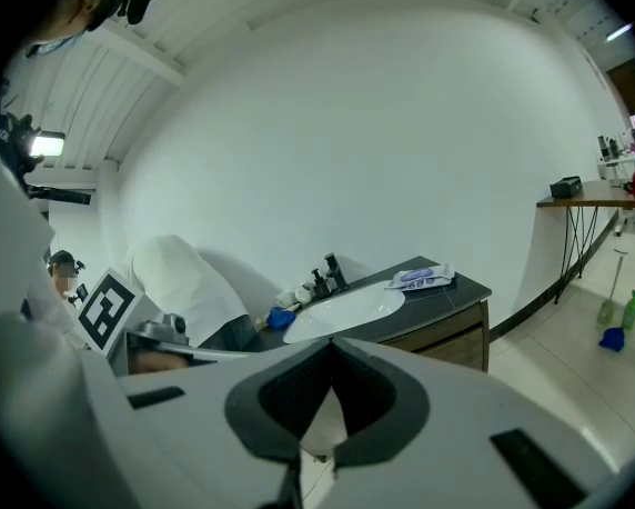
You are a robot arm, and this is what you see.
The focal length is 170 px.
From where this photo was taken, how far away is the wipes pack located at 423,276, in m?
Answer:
0.455 m, roughly.
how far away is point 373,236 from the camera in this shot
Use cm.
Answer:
It's about 76.5 cm away.
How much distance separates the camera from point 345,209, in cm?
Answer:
Roughly 77.7 cm from the viewpoint.
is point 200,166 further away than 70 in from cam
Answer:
No.
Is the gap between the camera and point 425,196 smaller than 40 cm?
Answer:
No.
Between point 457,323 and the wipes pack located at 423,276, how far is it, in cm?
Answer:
Just about 18.6 cm.
